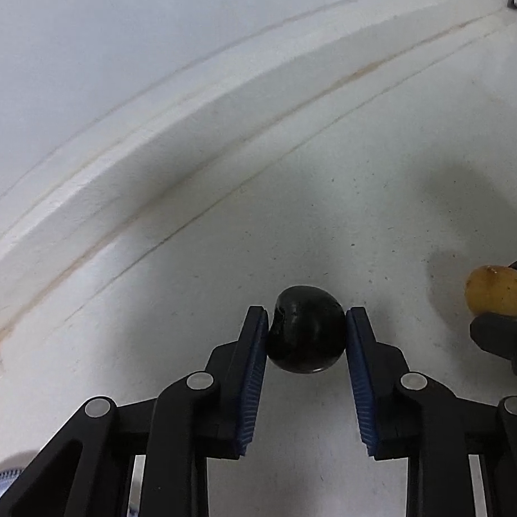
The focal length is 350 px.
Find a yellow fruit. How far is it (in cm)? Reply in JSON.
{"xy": [499, 290], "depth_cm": 12.0}
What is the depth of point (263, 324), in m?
0.110
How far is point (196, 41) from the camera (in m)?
0.163
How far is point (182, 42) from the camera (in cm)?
15.7
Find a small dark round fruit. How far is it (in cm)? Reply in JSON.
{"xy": [308, 333], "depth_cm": 10.7}
